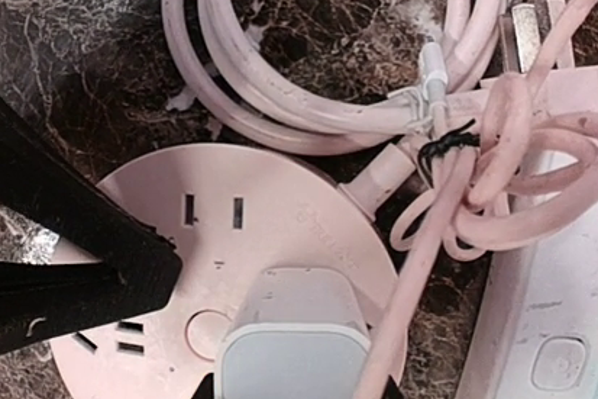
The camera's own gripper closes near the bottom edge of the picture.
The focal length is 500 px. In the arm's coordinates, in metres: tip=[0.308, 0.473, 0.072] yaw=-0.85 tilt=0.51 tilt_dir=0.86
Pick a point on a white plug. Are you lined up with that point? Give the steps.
White plug: pixel (290, 366)
Where the gripper would land: (295, 393)
Offset right in the image ~ 0.000 m
Offset up in the image ~ 0.014 m
Image right, in the arm's axes = (cos(yaw), sin(yaw)) = (cos(-0.85), sin(-0.85)) = (0.660, -0.751)
Image up, in the arm's axes = (-sin(yaw), cos(yaw)) = (0.751, 0.660)
Move = offset right * image right + offset up * image up = 0.000 * (0.660, -0.751) + 0.014 * (0.751, 0.660) = (0.011, 0.009) m
New position = tip + move = (0.308, 0.473) + (0.011, 0.009) = (0.319, 0.482) m
Distance to move = sqrt(0.011**2 + 0.009**2) = 0.014 m
Lined up (within 0.02 m)? 0.014 < 0.02, so yes
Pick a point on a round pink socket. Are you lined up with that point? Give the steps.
Round pink socket: pixel (165, 376)
Where the gripper would land: (295, 393)
Offset right in the image ~ -0.036 m
Offset up in the image ~ -0.009 m, ignoring height (the point only appears above the landing spot because of the viewpoint)
Image right, in the arm's axes = (cos(yaw), sin(yaw)) = (cos(-0.85), sin(-0.85)) = (0.660, -0.751)
Image up, in the arm's axes = (-sin(yaw), cos(yaw)) = (0.751, 0.660)
Move = offset right * image right + offset up * image up = -0.036 * (0.660, -0.751) + (-0.009) * (0.751, 0.660) = (-0.031, 0.021) m
New position = tip + move = (0.308, 0.473) + (-0.031, 0.021) = (0.277, 0.494) m
Distance to move = sqrt((-0.031)**2 + 0.021**2) = 0.037 m
Lined up (within 0.02 m)? 0.037 >= 0.02, so no
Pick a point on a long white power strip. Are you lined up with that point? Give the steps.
Long white power strip: pixel (597, 330)
Where the gripper would land: (295, 393)
Offset right in the image ~ 0.080 m
Offset up in the image ~ 0.002 m
Image right, in the arm's axes = (cos(yaw), sin(yaw)) = (cos(-0.85), sin(-0.85)) = (0.660, -0.751)
Image up, in the arm's axes = (-sin(yaw), cos(yaw)) = (0.751, 0.660)
Move = offset right * image right + offset up * image up = 0.080 * (0.660, -0.751) + 0.002 * (0.751, 0.660) = (0.054, -0.059) m
New position = tip + move = (0.308, 0.473) + (0.054, -0.059) = (0.362, 0.414) m
Distance to move = sqrt(0.054**2 + (-0.059)**2) = 0.080 m
Lined up (within 0.02 m)? 0.080 >= 0.02, so no
